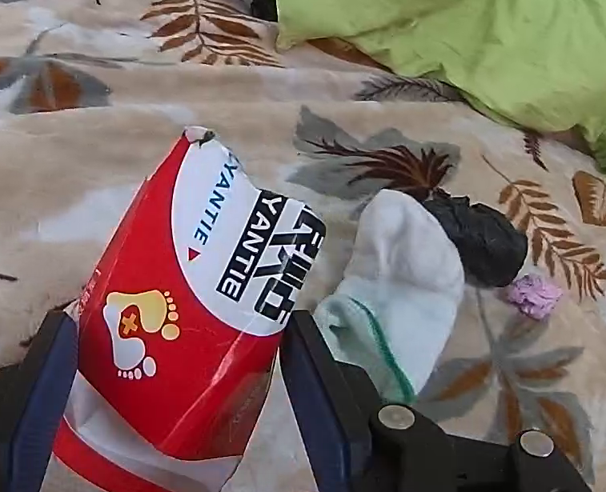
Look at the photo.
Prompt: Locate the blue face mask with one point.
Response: No blue face mask in this image

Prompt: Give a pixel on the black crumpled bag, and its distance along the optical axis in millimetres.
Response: (483,239), 282 mm

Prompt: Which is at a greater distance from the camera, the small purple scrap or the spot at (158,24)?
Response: spot at (158,24)

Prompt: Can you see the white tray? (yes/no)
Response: No

